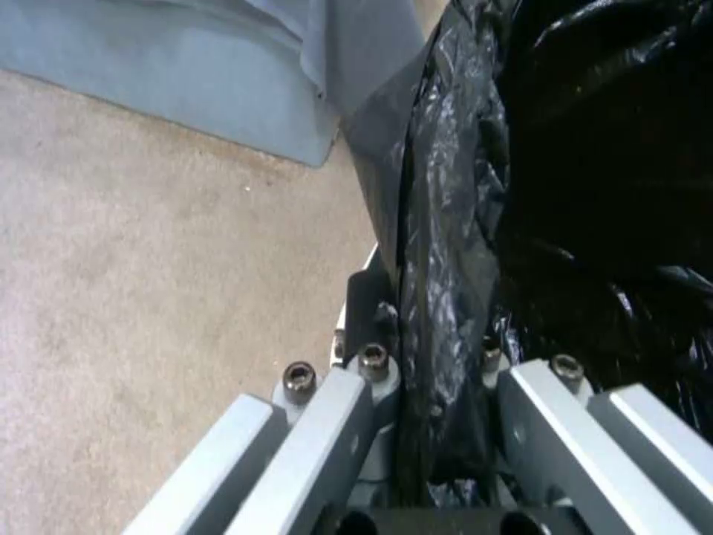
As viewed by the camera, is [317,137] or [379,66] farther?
[317,137]

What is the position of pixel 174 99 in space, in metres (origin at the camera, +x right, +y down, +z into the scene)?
(-0.271, -0.195, 0.542)

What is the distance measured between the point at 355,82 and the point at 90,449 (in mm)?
427

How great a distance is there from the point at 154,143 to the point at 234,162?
137 millimetres

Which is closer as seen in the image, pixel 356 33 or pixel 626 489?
pixel 626 489

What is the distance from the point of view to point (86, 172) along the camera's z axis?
0.55m

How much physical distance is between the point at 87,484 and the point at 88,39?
17.65 inches

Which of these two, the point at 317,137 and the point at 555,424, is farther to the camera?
the point at 317,137

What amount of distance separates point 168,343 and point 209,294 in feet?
0.21

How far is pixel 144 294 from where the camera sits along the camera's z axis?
47.0cm

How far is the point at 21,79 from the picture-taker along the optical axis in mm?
628

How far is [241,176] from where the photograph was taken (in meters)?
0.55

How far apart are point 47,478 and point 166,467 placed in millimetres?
125

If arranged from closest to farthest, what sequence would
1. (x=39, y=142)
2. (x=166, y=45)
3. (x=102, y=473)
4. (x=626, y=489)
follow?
(x=626, y=489) → (x=102, y=473) → (x=166, y=45) → (x=39, y=142)

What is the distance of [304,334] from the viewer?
1.473ft

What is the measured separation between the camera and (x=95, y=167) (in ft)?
1.81

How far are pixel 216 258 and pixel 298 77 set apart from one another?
207 mm

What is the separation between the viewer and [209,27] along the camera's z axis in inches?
16.95

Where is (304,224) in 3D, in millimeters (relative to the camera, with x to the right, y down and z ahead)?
(-73, -51, 514)

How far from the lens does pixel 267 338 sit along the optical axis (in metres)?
0.45

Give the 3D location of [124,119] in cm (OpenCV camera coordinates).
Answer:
(-37.9, -18.9, 59.3)

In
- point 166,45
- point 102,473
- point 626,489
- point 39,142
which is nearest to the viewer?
point 626,489

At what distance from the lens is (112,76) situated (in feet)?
1.82
